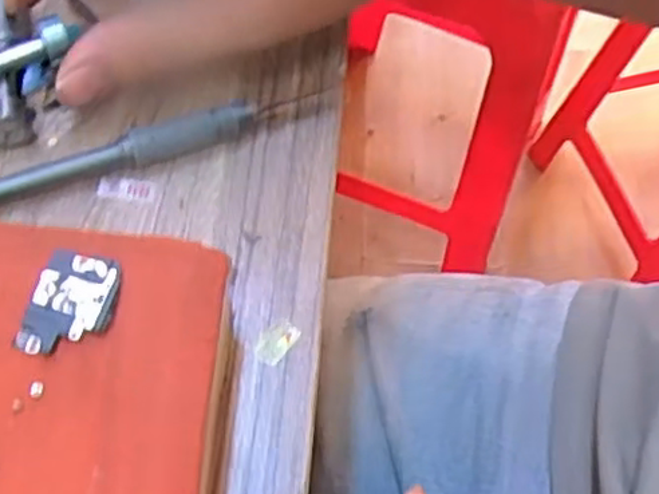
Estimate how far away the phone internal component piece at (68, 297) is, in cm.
22.7
